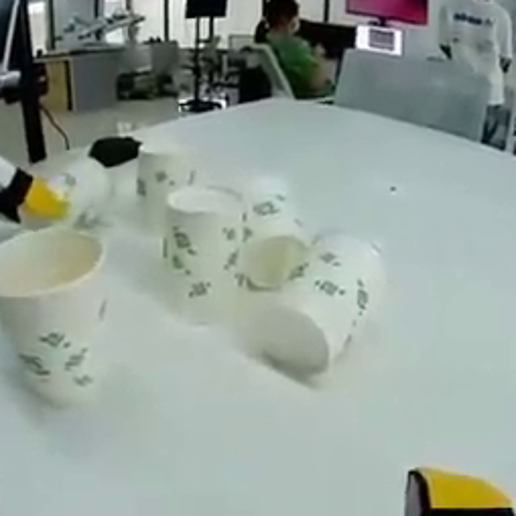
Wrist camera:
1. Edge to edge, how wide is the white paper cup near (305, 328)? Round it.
0.05 meters
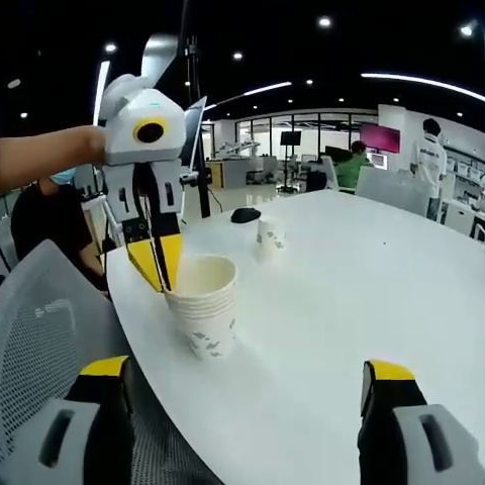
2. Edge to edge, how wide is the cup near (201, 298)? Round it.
0.06 meters
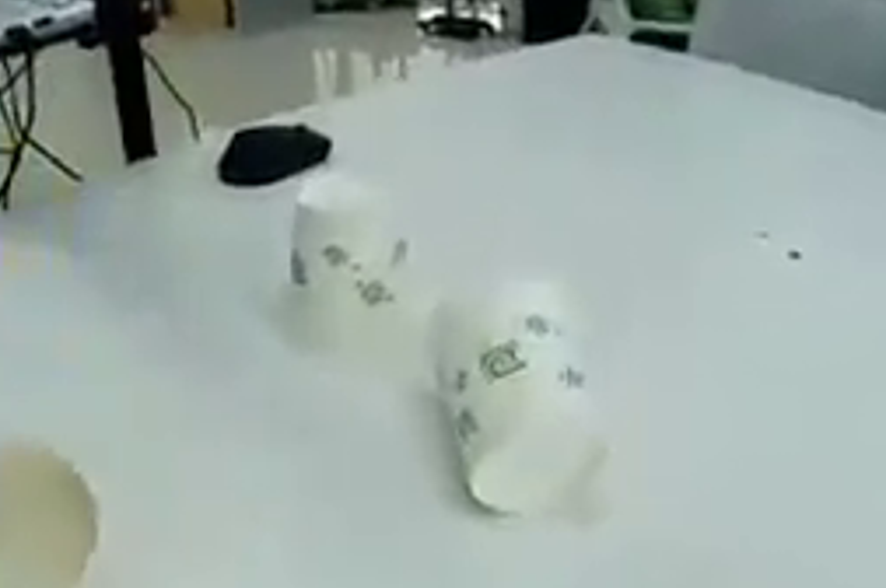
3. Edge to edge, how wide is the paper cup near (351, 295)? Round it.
0.06 meters
